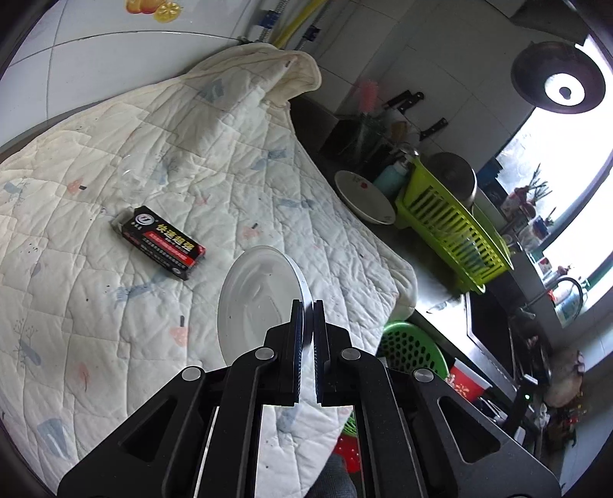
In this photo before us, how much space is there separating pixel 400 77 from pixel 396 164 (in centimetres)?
35.9

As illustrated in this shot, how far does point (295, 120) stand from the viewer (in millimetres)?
635

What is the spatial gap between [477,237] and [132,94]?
0.77 meters

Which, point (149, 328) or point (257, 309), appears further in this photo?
point (149, 328)

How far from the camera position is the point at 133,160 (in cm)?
26.5

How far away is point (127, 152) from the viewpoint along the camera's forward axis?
0.837 ft

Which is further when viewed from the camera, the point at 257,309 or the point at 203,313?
the point at 203,313

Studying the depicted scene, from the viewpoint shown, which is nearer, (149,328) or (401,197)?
(149,328)

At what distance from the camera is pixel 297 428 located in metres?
0.20

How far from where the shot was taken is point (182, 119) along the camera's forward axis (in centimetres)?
29.3

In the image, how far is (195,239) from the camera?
286 mm

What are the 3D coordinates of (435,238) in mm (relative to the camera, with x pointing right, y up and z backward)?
(335, 24, -559)

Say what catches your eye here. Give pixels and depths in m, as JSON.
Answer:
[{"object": "black box", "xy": [159, 241], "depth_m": 0.235}, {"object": "quilted cloth", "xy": [153, 161], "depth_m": 0.290}, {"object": "white lid", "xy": [257, 303], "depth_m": 0.162}]

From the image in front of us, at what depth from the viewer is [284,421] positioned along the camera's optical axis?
0.655ft

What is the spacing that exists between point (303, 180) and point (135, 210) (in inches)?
12.59

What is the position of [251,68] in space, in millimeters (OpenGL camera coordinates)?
(-91, 286, -292)

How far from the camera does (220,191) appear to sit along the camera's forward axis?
358 millimetres

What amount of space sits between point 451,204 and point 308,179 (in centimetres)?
35.0
